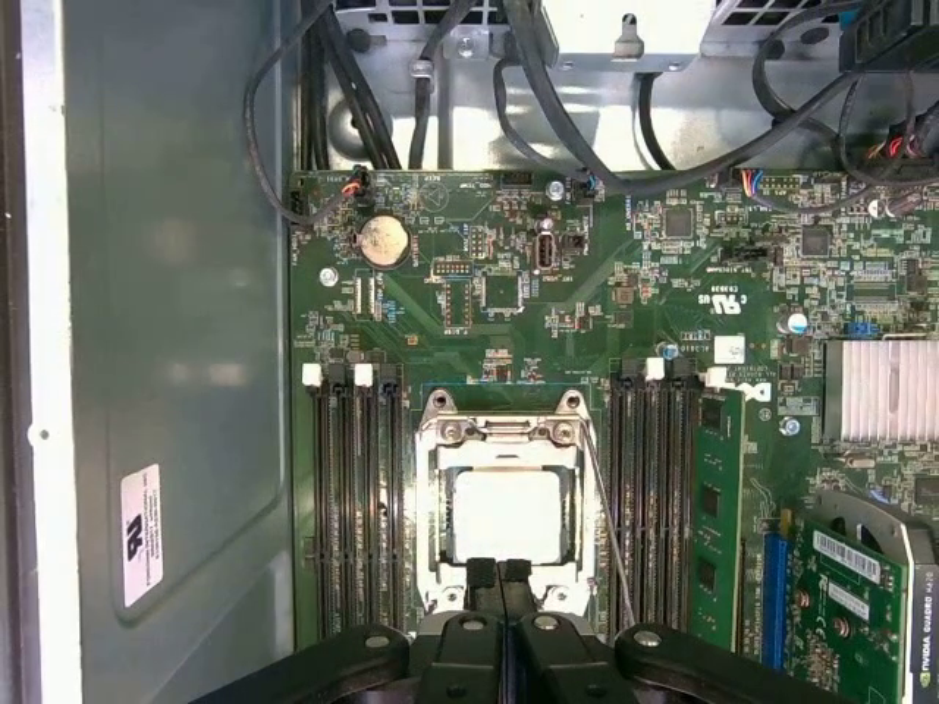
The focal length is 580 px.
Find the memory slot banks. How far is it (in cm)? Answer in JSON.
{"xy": [355, 500], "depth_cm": 24.6}
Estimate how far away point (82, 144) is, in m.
0.102
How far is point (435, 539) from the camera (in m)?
0.245
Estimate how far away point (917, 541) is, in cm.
18.1
